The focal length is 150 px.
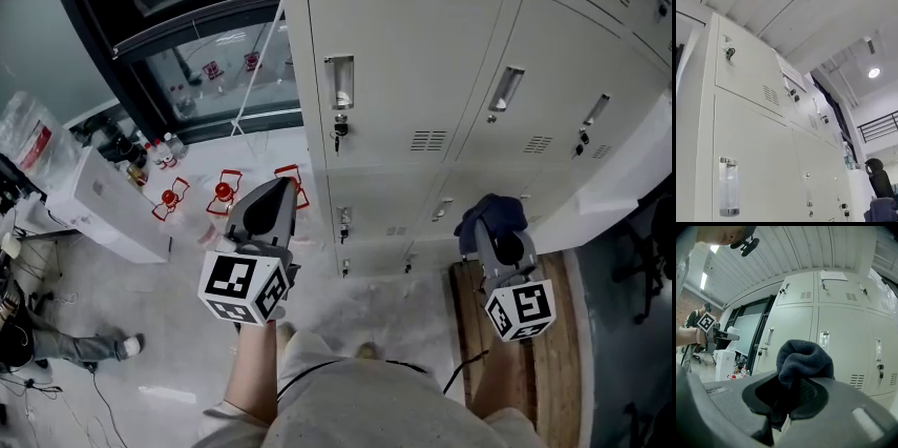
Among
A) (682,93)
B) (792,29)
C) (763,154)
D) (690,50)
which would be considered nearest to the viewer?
(763,154)

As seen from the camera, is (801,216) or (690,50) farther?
(690,50)

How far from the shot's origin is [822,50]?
1884 mm

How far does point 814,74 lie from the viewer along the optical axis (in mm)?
4999

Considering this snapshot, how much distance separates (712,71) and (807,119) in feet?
1.509

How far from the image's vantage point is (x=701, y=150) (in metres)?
0.215

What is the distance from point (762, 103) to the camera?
0.447 metres

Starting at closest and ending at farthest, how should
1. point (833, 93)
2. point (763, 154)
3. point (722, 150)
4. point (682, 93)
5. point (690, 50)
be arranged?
point (722, 150) < point (763, 154) < point (682, 93) < point (690, 50) < point (833, 93)

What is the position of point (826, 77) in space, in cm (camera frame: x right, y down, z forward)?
(128.7, -109.7, 518.1)

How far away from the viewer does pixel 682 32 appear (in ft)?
3.762

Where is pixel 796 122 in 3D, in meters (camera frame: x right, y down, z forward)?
(0.035, 0.041, 0.573)

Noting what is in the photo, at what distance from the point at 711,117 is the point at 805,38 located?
199.4 cm

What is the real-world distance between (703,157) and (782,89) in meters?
0.459

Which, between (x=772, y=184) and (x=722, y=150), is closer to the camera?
(x=722, y=150)

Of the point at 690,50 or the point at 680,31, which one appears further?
the point at 680,31

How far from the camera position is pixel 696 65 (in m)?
0.418

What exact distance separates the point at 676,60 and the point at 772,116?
1.276 metres

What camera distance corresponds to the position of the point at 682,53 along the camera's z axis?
1193mm

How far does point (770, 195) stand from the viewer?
0.962ft

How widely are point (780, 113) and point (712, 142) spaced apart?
0.967 ft

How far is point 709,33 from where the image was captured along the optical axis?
0.440 m

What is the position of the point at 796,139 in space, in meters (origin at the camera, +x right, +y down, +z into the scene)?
(0.033, 0.095, 0.510)

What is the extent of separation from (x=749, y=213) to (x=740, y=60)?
0.458m
